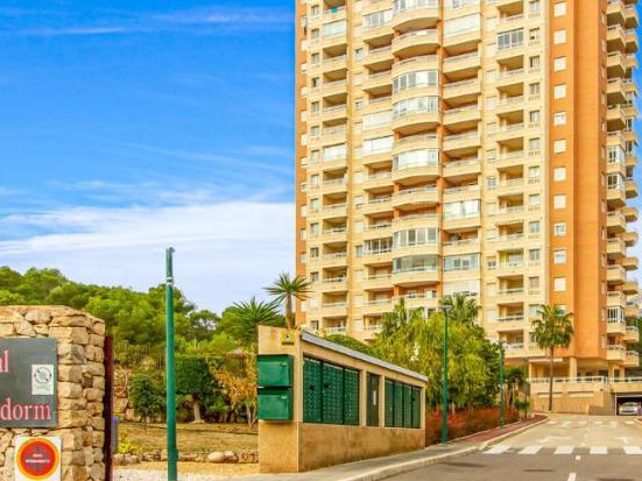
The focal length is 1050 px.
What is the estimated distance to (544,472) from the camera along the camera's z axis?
24580mm

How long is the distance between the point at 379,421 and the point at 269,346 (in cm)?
1024

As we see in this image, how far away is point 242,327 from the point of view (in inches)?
3122

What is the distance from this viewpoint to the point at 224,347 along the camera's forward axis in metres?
75.0

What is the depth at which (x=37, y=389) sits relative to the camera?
868cm

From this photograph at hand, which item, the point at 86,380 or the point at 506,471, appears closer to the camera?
the point at 86,380

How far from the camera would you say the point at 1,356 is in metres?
8.72

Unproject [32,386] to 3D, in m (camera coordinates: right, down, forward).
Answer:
(-2.30, 1.17, 8.68)

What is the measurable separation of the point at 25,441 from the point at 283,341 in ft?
43.9

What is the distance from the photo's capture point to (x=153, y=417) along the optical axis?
47871 millimetres

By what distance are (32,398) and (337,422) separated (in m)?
17.4

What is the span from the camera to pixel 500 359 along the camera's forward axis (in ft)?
227

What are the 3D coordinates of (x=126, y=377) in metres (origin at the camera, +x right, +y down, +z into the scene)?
(-7.40, 5.28, 41.23)

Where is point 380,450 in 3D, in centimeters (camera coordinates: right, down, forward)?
(177, 618, 3093)

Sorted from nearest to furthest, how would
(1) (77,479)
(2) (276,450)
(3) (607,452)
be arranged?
(1) (77,479), (2) (276,450), (3) (607,452)

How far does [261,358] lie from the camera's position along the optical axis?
21.9 metres

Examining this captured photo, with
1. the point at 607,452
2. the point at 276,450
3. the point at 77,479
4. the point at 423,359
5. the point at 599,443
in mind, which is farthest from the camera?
the point at 423,359

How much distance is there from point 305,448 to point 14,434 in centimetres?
1389

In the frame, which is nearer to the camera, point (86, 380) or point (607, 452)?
point (86, 380)

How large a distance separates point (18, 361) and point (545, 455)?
2662 centimetres

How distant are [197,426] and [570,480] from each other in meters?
24.3

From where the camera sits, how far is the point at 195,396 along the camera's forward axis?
47.8 meters

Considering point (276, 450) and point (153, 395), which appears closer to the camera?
point (276, 450)
